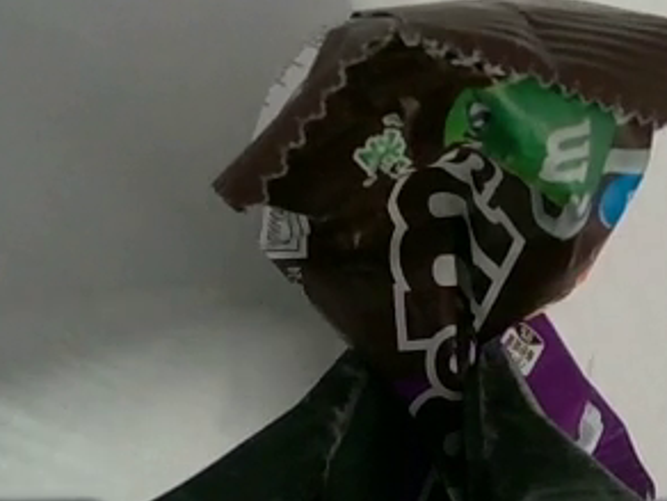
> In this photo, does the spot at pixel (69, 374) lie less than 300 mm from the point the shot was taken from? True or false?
true
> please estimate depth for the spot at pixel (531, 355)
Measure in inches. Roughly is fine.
approx. 6 in
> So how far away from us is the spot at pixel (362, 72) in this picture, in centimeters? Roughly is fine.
approx. 10 cm
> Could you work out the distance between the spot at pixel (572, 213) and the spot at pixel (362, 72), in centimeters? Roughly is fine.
approx. 3 cm
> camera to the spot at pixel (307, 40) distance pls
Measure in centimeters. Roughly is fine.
approx. 14 cm
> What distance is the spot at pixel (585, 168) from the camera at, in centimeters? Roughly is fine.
approx. 11 cm
